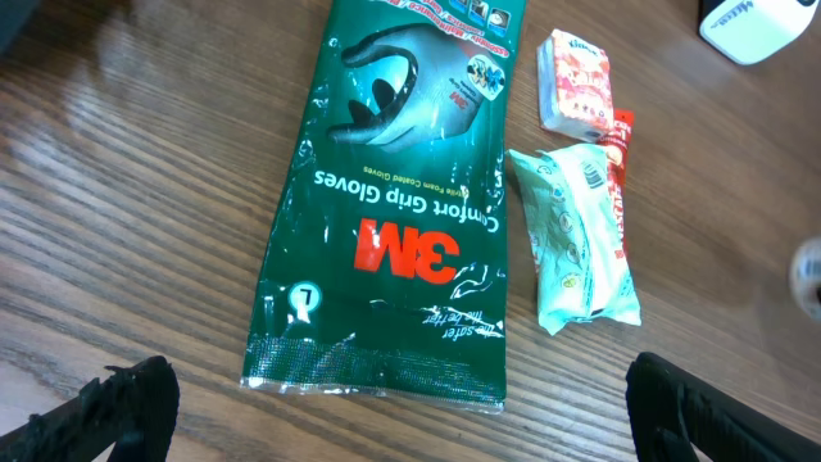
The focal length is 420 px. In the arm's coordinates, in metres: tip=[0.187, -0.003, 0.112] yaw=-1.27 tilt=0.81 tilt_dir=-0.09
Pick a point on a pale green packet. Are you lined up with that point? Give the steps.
Pale green packet: pixel (585, 281)
Spot straight below the gripper: (316, 362)
Gap right in the image ≈ 0.148 m
Gap up in the image ≈ 0.046 m
Image right, in the arm's axes = (cos(yaw), sin(yaw)) = (cos(-1.27), sin(-1.27)) = (0.296, -0.955)
Image up, in the arm's axes = (-sin(yaw), cos(yaw)) = (0.955, 0.296)
Move = gap right * image right + gap up * image up = 0.148 * (0.296, -0.955) + 0.046 * (0.955, 0.296) = (0.088, -0.128) m
Target = tip + move = (0.187, -0.003) + (0.088, -0.128) = (0.275, -0.131) m
Length of the move = sqrt(0.088^2 + (-0.128)^2) = 0.155 m
Lined up (within 0.02 m)? 0.155 >= 0.02, so no
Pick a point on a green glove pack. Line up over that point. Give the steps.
Green glove pack: pixel (377, 321)
Spot straight below the gripper: (316, 362)
Gap right in the image ≈ 0.029 m
Gap up in the image ≈ 0.020 m
Image right, in the arm's axes = (cos(yaw), sin(yaw)) = (cos(-1.27), sin(-1.27)) = (0.296, -0.955)
Image up, in the arm's axes = (-sin(yaw), cos(yaw)) = (0.955, 0.296)
Move = gap right * image right + gap up * image up = 0.029 * (0.296, -0.955) + 0.020 * (0.955, 0.296) = (0.028, -0.022) m
Target = tip + move = (0.187, -0.003) + (0.028, -0.022) = (0.215, -0.025) m
Length of the move = sqrt(0.028^2 + (-0.022)^2) = 0.036 m
Lined up already (within 0.02 m)? 0.036 >= 0.02, so no
